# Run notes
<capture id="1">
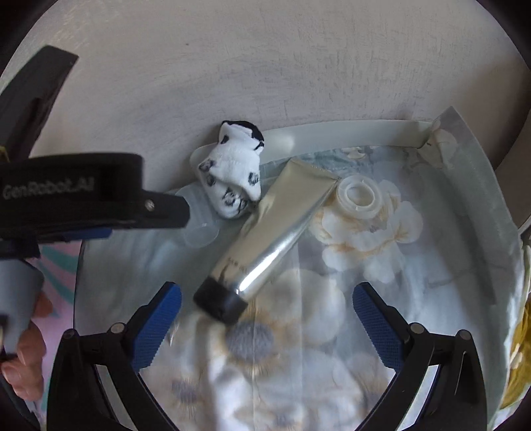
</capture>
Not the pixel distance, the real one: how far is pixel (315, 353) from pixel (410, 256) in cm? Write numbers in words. Eleven centimetres.
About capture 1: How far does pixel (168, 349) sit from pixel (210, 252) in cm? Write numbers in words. Ten centimetres.
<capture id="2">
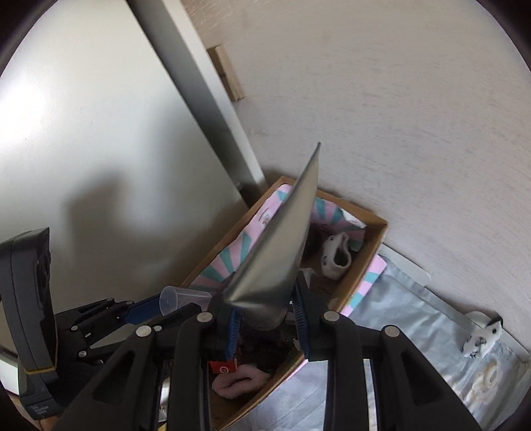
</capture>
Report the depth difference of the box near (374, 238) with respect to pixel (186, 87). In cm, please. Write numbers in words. Four centimetres.
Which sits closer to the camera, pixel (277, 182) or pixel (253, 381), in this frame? Pixel (253, 381).
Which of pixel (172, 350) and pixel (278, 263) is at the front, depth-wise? Pixel (172, 350).
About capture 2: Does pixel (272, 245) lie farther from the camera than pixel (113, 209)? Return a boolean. False
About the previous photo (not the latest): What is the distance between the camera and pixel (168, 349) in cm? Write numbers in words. Fourteen centimetres.
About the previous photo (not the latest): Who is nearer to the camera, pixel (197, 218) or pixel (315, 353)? Pixel (315, 353).
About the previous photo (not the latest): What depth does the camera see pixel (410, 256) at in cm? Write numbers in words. Fifteen centimetres.
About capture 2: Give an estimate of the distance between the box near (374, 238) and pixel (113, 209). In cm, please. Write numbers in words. Twenty-nine centimetres.
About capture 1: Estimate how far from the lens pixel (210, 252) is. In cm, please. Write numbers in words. Eighteen centimetres.
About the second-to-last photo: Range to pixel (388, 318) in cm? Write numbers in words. Seven centimetres.
